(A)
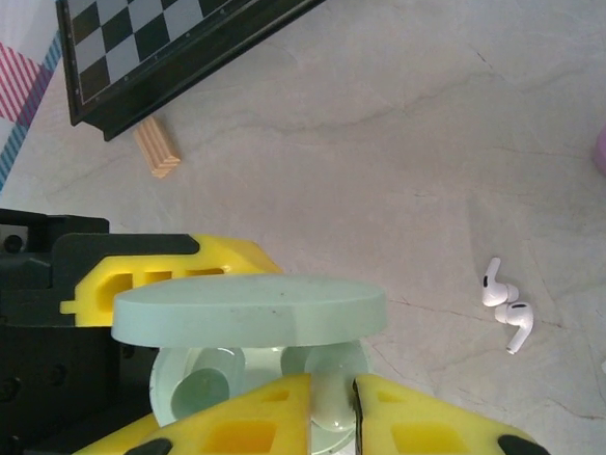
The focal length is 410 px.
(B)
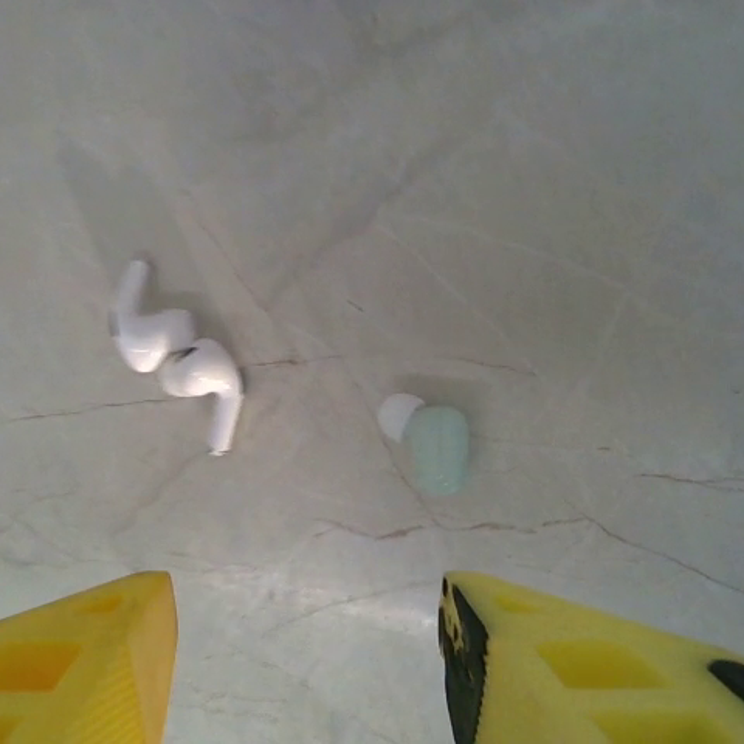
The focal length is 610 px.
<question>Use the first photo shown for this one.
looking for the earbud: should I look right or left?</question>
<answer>right</answer>
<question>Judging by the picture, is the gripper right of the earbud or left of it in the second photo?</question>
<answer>right</answer>
